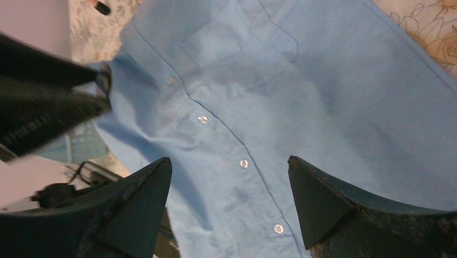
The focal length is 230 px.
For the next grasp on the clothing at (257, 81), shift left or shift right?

Looks like right.

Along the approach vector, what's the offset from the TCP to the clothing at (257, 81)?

13.2 centimetres or so.

